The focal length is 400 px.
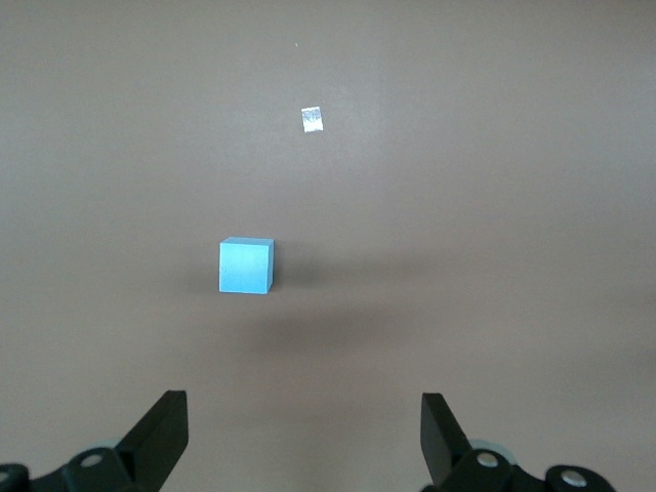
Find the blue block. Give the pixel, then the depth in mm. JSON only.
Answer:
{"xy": [245, 268], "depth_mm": 481}

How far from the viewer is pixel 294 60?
0.49m

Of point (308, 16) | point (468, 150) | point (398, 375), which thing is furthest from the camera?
point (398, 375)

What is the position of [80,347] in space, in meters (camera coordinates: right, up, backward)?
(-0.354, -0.138, -0.556)

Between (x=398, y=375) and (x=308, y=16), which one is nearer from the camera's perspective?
(x=308, y=16)

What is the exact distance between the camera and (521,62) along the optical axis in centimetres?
50.3

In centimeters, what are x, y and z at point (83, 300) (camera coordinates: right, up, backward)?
(-34.1, -6.9, -54.3)

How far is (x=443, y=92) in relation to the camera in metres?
0.51

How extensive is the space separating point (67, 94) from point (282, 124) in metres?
0.27

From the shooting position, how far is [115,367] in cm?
56.3

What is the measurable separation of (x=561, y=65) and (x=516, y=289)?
0.30 meters

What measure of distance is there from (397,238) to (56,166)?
45.4cm

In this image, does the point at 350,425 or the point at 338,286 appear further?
the point at 350,425

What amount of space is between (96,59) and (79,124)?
8.2cm

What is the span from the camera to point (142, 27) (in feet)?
1.58

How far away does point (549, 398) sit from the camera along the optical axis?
593 mm

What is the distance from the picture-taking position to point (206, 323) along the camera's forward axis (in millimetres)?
555

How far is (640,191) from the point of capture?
1.771 ft
